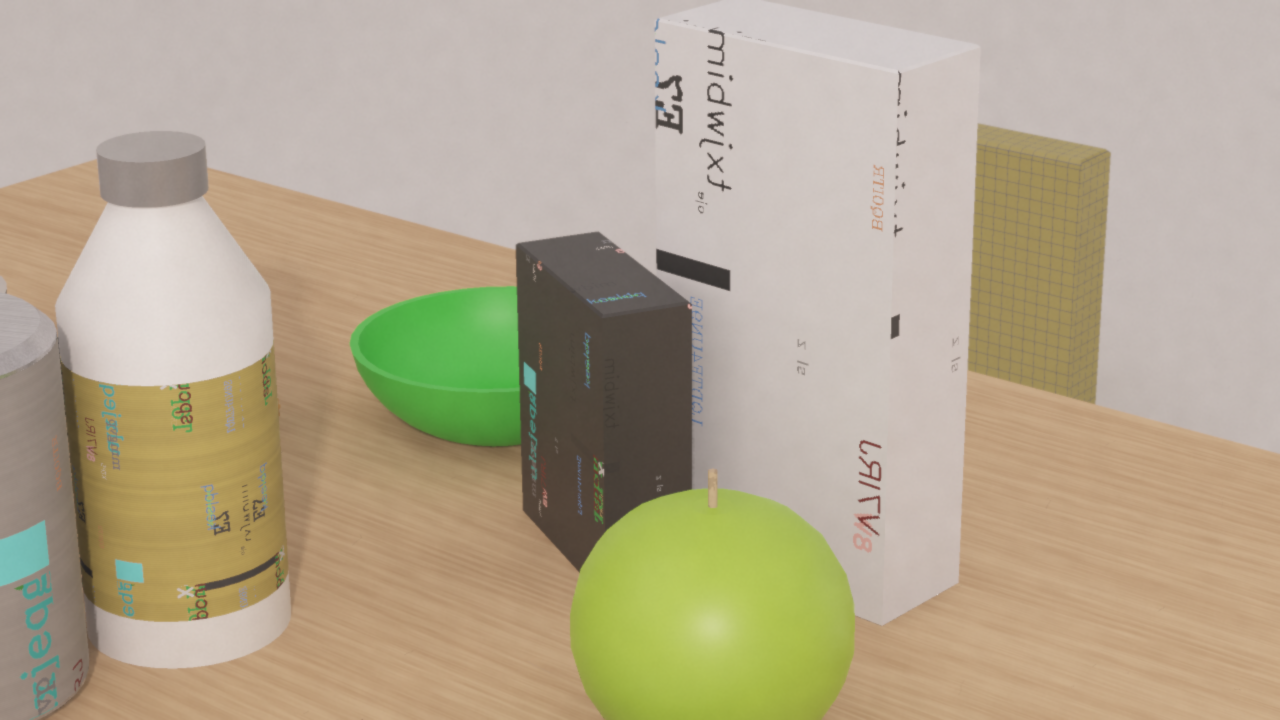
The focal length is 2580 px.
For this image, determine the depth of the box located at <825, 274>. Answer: approximately 73.8 centimeters
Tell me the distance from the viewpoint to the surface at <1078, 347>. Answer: approximately 250.9 centimeters
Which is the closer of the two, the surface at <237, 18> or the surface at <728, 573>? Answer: the surface at <728, 573>
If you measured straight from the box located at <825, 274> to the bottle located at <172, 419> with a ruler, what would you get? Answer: approximately 18.9 centimeters
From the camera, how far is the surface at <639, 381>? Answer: approximately 75.6 centimeters
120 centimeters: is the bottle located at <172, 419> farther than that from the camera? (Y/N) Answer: N
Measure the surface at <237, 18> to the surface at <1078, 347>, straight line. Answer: approximately 210.5 centimeters
